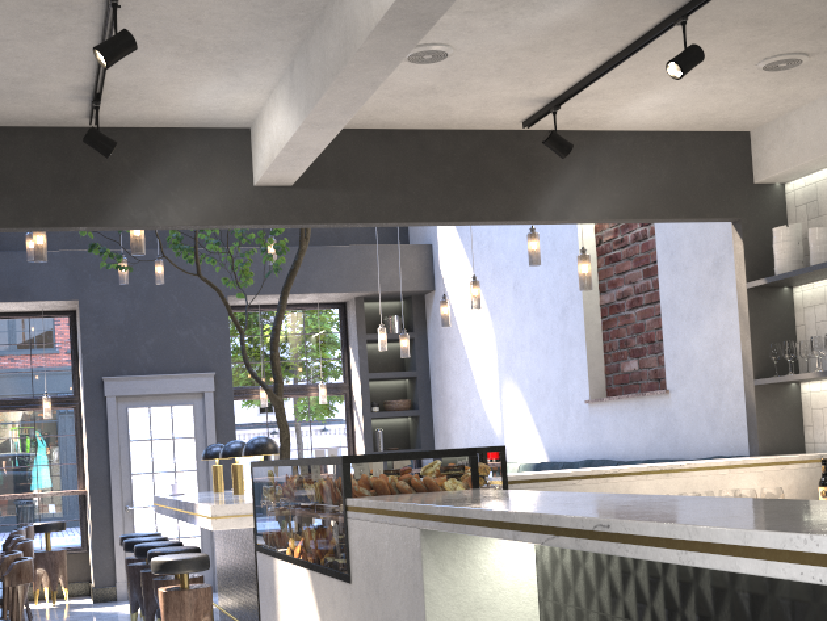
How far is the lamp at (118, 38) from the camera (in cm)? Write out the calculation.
Edges: (111, 3), (134, 51)
Physical size ~ 19.0 cm
Apparent size = sqrt((134 - 111)**2 + (51 - 3)**2) = 53 px
Focal length ~ 1160 px
Depth = focal length * physical size / apparent size = 1160 * 19.0 / 53 = 415.8 cm
